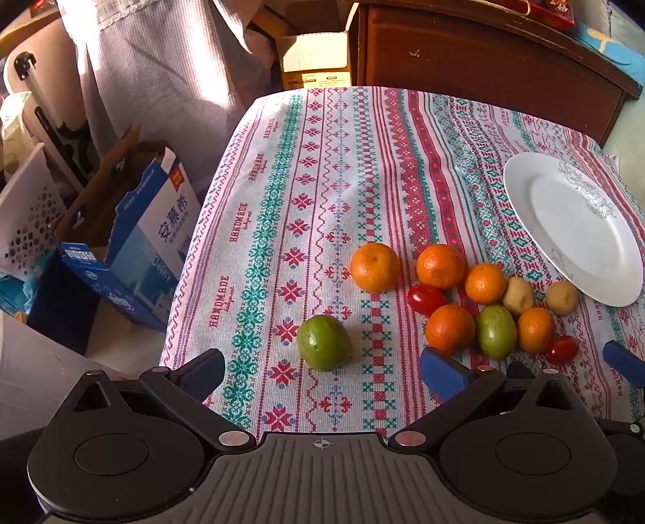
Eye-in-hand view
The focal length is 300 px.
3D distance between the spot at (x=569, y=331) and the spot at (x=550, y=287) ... 4.2cm
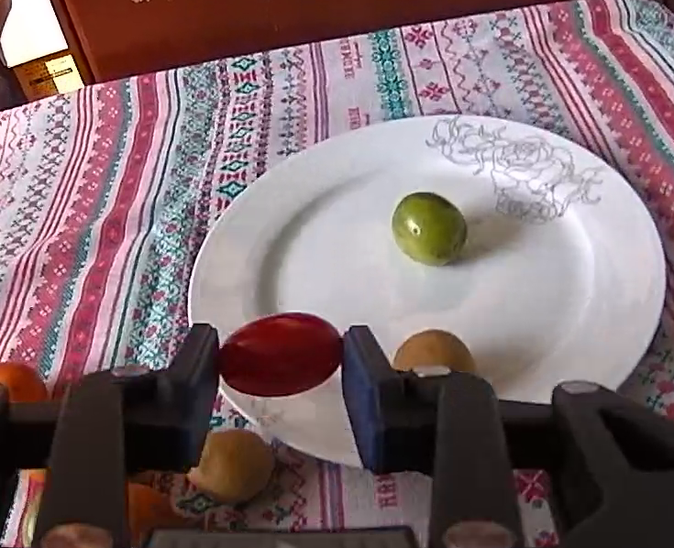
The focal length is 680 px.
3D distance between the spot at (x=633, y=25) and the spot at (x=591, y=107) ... 10.8cm
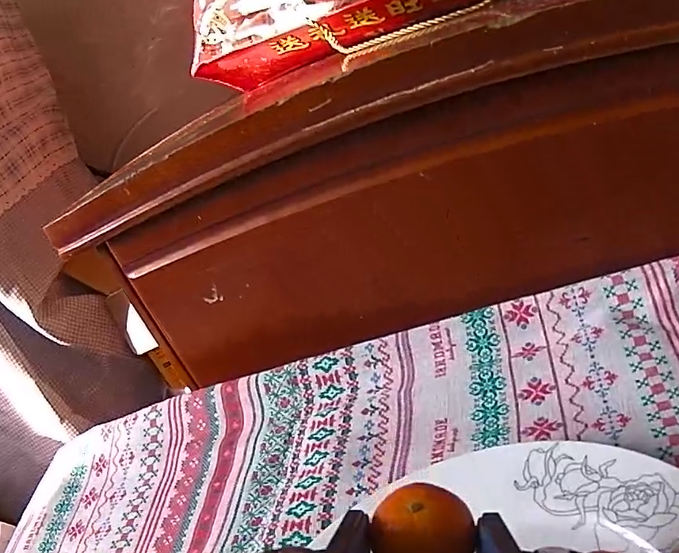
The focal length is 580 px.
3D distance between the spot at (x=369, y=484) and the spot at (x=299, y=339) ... 13.9cm
